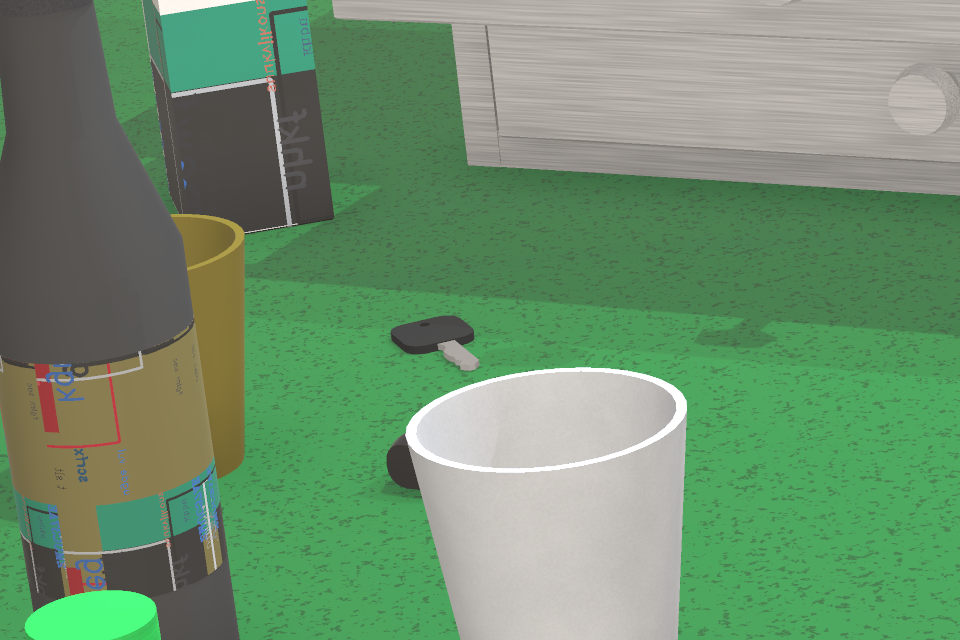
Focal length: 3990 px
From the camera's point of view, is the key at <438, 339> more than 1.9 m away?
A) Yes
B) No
B) No
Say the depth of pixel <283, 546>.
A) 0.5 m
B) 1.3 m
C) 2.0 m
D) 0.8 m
B) 1.3 m
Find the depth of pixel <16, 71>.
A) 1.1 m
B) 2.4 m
A) 1.1 m
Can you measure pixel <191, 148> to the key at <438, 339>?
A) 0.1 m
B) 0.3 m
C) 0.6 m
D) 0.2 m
D) 0.2 m
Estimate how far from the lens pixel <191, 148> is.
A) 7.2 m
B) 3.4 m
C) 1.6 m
C) 1.6 m
